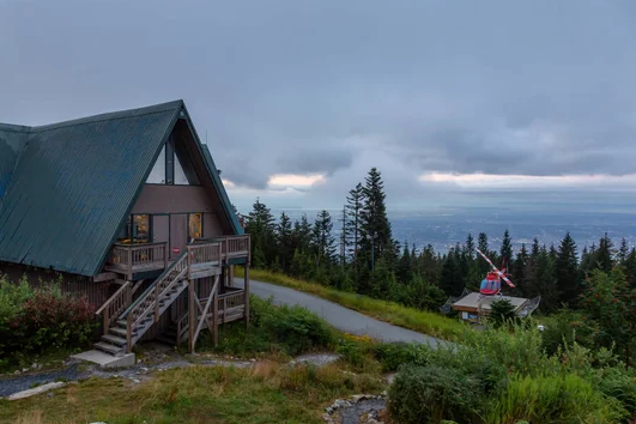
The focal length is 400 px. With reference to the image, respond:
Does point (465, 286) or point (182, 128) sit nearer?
point (182, 128)

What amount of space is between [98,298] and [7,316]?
366 cm

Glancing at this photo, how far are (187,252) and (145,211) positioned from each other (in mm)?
2524

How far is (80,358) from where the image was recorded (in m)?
10.9

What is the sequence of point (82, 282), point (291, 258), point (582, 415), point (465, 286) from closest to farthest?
point (582, 415) → point (82, 282) → point (291, 258) → point (465, 286)

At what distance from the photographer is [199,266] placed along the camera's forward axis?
1437cm

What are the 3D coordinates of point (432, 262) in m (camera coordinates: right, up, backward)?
(20.66, -9.15, -72.42)

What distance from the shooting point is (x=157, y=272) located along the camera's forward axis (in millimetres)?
13949

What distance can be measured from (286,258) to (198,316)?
3004 centimetres

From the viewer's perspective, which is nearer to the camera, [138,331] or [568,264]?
[138,331]

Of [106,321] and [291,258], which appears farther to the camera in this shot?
[291,258]

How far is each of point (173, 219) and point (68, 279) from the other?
405 centimetres

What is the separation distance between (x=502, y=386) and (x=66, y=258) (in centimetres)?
1348

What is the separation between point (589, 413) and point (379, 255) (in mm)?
43655

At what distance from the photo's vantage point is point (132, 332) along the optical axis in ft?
39.5

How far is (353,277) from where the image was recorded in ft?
147

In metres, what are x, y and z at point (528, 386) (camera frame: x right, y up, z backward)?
(3.10, -2.56, -5.96)

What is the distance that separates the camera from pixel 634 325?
11260 mm

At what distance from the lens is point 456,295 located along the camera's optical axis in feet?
193

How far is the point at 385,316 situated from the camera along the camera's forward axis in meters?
21.8

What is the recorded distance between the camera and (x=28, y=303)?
10.4 m

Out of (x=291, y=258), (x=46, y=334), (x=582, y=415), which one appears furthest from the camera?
(x=291, y=258)

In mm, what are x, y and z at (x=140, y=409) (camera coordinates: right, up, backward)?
(-2959, -3292, -6739)
